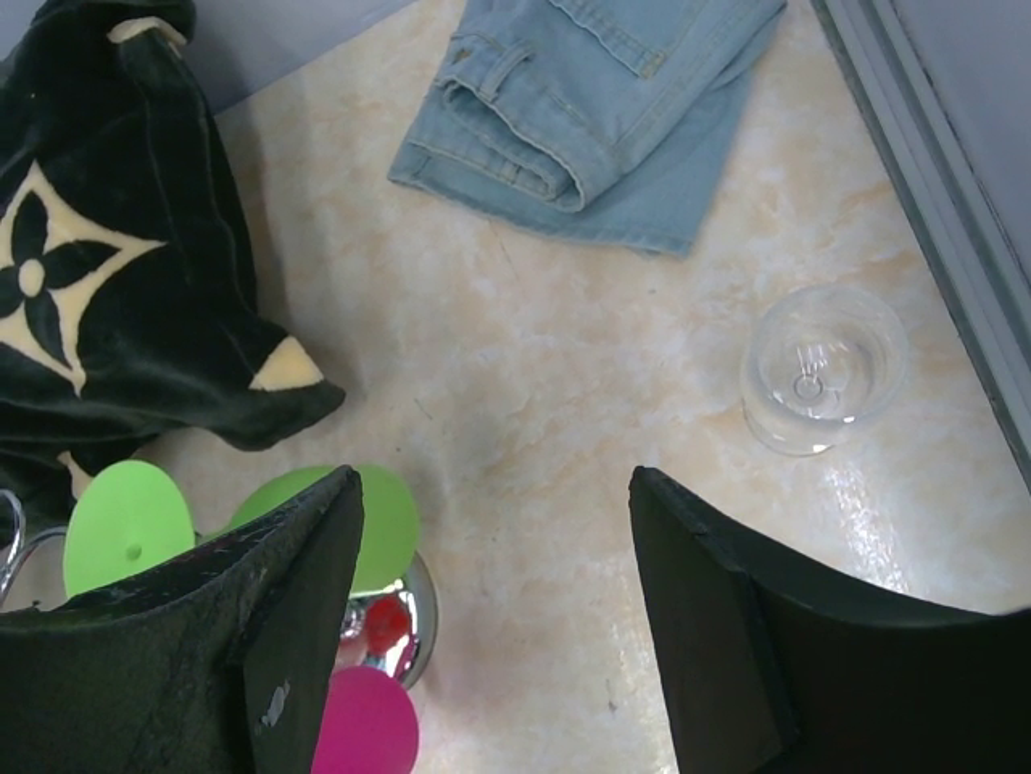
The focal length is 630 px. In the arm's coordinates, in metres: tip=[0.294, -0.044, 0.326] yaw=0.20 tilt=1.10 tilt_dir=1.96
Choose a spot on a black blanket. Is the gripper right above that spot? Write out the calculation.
Black blanket: pixel (134, 334)
Where the gripper would land: (662, 505)
Offset right in the image ~ -0.317 m
Offset up in the image ~ 0.108 m
Image right, in the arm's axes = (cos(yaw), sin(yaw)) = (cos(0.20), sin(0.20)) = (0.980, 0.199)
Image up, in the arm's axes = (-sin(yaw), cos(yaw)) = (-0.199, 0.980)
Move = offset right * image right + offset up * image up = -0.317 * (0.980, 0.199) + 0.108 * (-0.199, 0.980) = (-0.332, 0.043) m
Goal = tip + move = (0.294, -0.044) + (-0.332, 0.043) = (-0.038, -0.001) m
Length of the move = sqrt((-0.332)**2 + 0.043**2) = 0.335 m
Lined up (within 0.02 m)? 0.335 >= 0.02, so no
